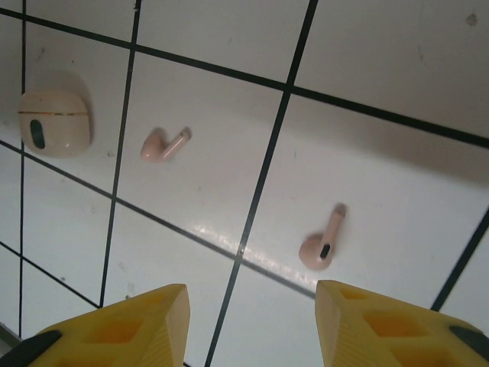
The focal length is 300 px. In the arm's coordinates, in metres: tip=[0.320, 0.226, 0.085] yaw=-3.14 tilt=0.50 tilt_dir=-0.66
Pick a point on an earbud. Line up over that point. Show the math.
Earbud: pixel (316, 248)
Going straight down, the gripper lands at: (305, 230)
Offset right in the image ≈ 0.008 m
Offset up in the image ≈ -0.006 m
Image right, in the arm's axes = (cos(yaw), sin(yaw)) = (cos(-3.14), sin(-3.14)) = (-1.000, -0.002)
Image up, in the arm's axes = (-sin(yaw), cos(yaw)) = (0.002, -1.000)
Move = offset right × image right + offset up × image up = 0.008 × (-1.000, -0.002) + (-0.006) × (0.002, -1.000) = (-0.008, 0.006) m
Goal = tip + move = (0.320, 0.226) + (-0.008, 0.006) = (0.312, 0.232) m
Distance to move = √((-0.008)² + 0.006²) = 0.010 m
Lined up before moving (within 0.02 m)? 0.010 < 0.02, so yes
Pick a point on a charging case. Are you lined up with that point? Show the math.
Charging case: pixel (55, 124)
Going straight down, the gripper lands at: (305, 230)
Offset right in the image ≈ -0.151 m
Offset up in the image ≈ 0.060 m
Image right, in the arm's axes = (cos(yaw), sin(yaw)) = (cos(-3.14), sin(-3.14)) = (-1.000, -0.002)
Image up, in the arm's axes = (-sin(yaw), cos(yaw)) = (0.002, -1.000)
Move = offset right × image right + offset up × image up = -0.151 × (-1.000, -0.002) + 0.060 × (0.002, -1.000) = (0.151, -0.060) m
Goal = tip + move = (0.320, 0.226) + (0.151, -0.060) = (0.471, 0.166) m
Distance to move = √(0.151² + (-0.060)²) = 0.162 m
Lined up (within 0.02 m)? 0.162 ≥ 0.02, so no
